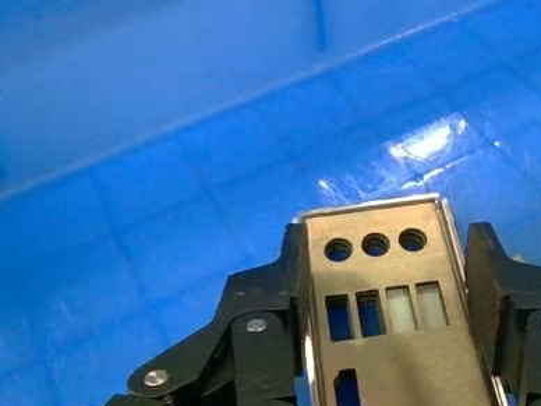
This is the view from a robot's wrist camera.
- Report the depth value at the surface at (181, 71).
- The camera is 22.4 cm from the surface at (181, 71).
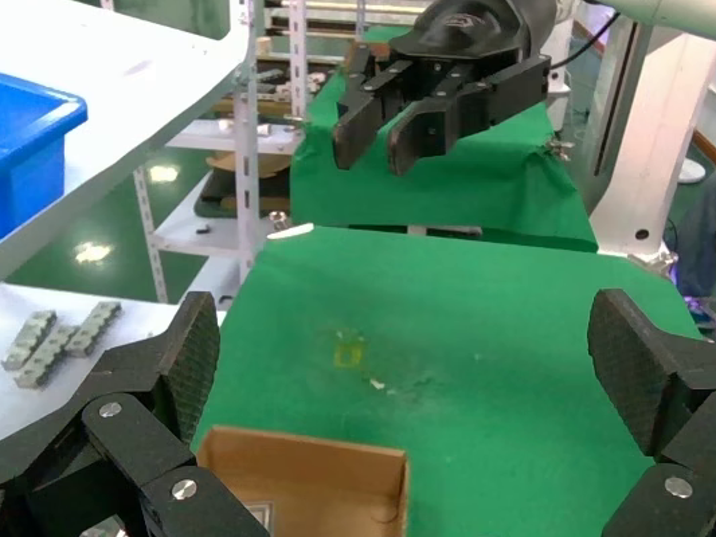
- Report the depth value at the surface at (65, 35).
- The camera is 69.1 cm from the surface at (65, 35).
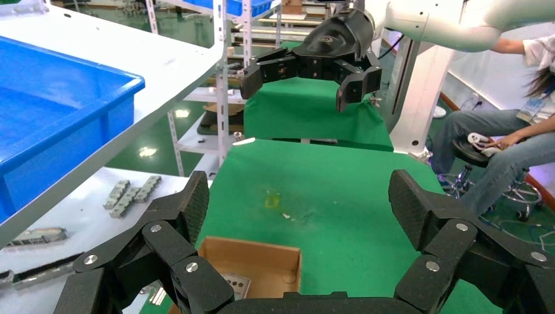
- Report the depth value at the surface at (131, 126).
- The camera is 37.7 cm from the surface at (131, 126).
